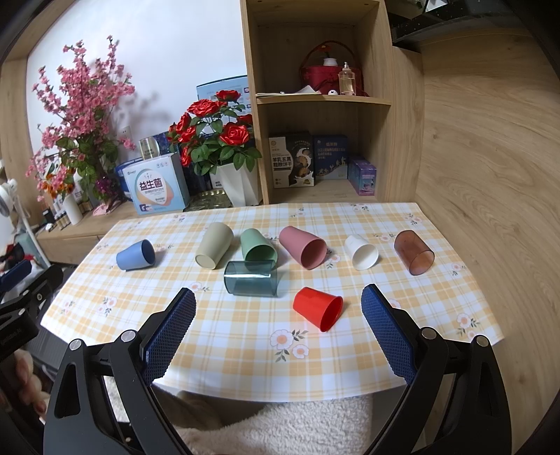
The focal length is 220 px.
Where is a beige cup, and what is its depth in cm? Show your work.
Position in the image: (216, 240)
Edge pixels: (203, 267), (224, 224)
Apparent span = √((224 - 203)² + (267 - 224)²) = 48 px
True span ≈ 11.7 cm
Depth = focal length × true span / apparent span = 220 × 11.7 / 48 = 53.6 cm
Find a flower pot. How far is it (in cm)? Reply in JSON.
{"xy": [242, 187], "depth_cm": 71.5}
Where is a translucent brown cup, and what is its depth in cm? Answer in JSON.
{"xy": [411, 248], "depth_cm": 40.0}
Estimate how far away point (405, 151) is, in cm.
58.6
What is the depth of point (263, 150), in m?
0.653
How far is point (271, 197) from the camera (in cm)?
77.1
